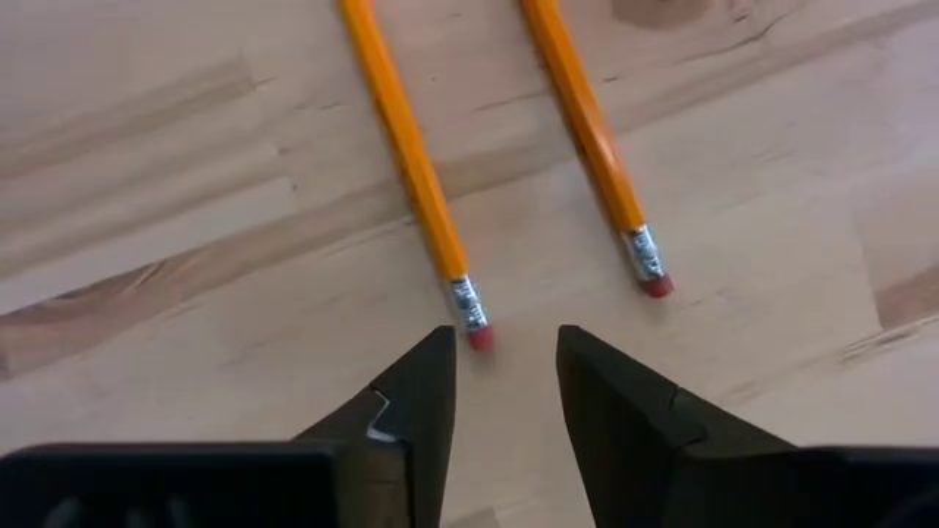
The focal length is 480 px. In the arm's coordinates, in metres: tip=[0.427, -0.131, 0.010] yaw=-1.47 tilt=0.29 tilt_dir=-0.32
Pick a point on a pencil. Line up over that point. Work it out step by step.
Pencil: pixel (552, 37)
Going straight down, the gripper lands at: (502, 333)
Gap right in the image ≈ 0.012 m
Gap up in the image ≈ 0.075 m
Image right, in the arm's axes = (cos(yaw), sin(yaw)) = (cos(-1.47), sin(-1.47)) = (0.101, -0.995)
Image up, in the arm's axes = (-sin(yaw), cos(yaw)) = (0.995, 0.101)
Move = gap right × image right + gap up × image up = 0.012 × (0.101, -0.995) + 0.075 × (0.995, 0.101) = (0.076, -0.004) m
Goal = tip + move = (0.427, -0.131) + (0.076, -0.004) = (0.503, -0.135) m
Length of the move = √(0.076² + (-0.004)²) = 0.076 m
Lined up already (within 0.02 m)? 0.076 ≥ 0.02, so no
